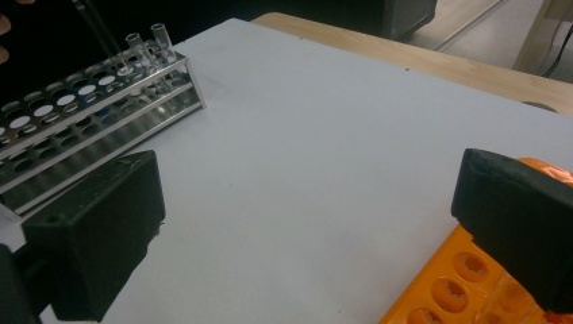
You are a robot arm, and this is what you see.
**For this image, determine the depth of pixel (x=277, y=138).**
Somewhere near 13 inches.

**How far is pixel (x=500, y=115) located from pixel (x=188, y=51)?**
Around 19 inches.

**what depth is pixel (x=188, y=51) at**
Close to 21 inches.

